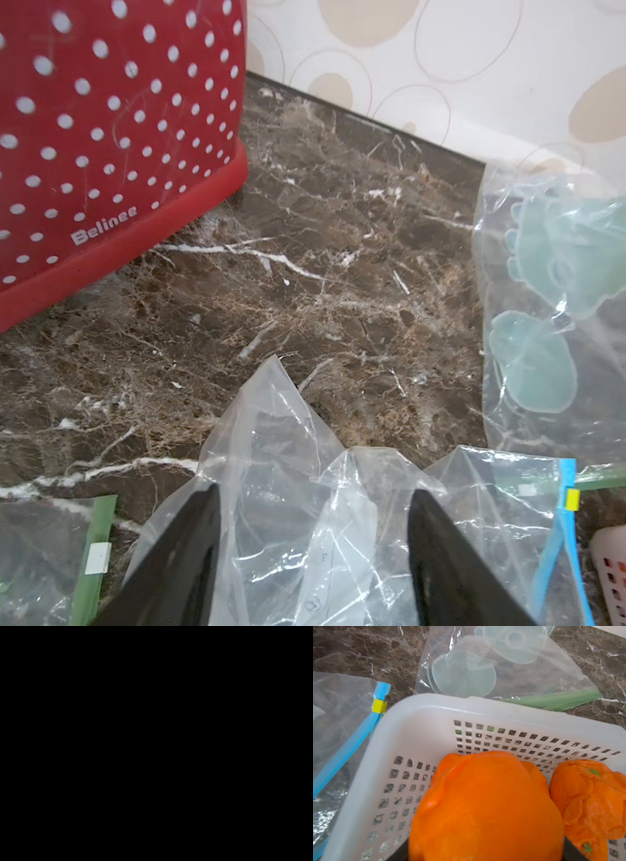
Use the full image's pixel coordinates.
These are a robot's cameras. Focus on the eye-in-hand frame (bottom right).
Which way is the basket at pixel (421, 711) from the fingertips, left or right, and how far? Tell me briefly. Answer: That's 5.7 cm left.
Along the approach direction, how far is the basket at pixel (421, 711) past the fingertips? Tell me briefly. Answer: About 4.8 cm, forward only.
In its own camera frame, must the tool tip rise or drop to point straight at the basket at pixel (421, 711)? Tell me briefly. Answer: Go up to aim at the basket at pixel (421, 711).
